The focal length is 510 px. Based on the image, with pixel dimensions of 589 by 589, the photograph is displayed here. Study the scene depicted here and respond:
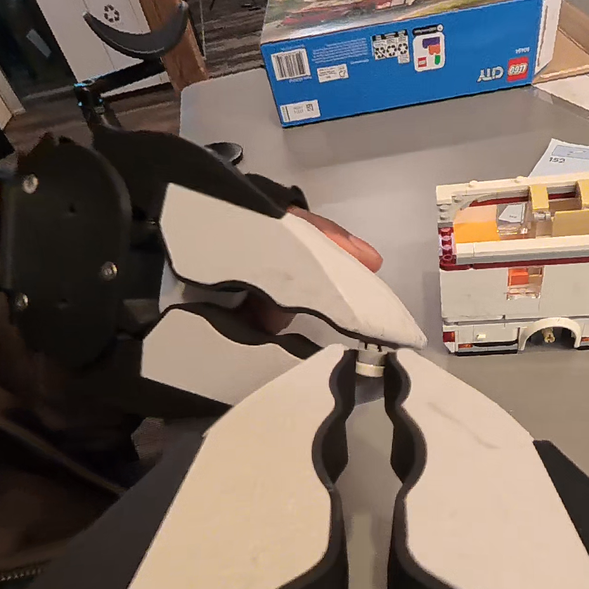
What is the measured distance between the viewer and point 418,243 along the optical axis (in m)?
0.36

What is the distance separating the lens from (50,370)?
0.26m

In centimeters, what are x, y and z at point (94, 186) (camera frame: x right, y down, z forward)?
(-6.0, -3.1, 18.4)

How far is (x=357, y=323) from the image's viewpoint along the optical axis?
0.476ft

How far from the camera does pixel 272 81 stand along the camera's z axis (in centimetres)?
55.2

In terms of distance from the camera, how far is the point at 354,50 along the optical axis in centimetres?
52.7

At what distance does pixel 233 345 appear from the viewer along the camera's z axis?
165 millimetres

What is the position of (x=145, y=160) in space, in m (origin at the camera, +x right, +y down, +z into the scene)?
(-0.043, -0.039, 0.179)

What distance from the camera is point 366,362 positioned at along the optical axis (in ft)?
0.47

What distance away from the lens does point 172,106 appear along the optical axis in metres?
3.58

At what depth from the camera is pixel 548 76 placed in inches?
21.00

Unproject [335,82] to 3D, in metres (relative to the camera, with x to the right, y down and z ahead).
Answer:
(0.049, -0.200, 0.546)
